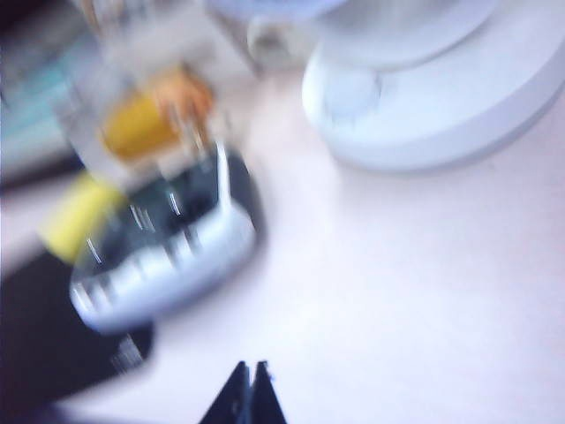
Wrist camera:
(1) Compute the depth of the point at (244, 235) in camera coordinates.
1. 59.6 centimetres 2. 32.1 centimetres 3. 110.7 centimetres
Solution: 2. 32.1 centimetres
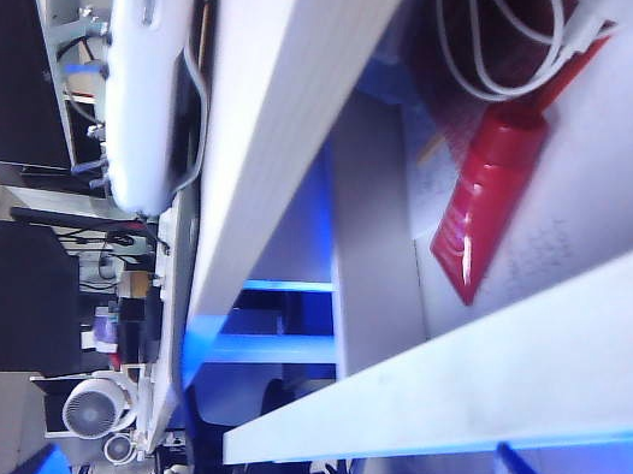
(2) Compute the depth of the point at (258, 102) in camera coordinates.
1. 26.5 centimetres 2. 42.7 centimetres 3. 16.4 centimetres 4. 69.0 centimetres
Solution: 3. 16.4 centimetres
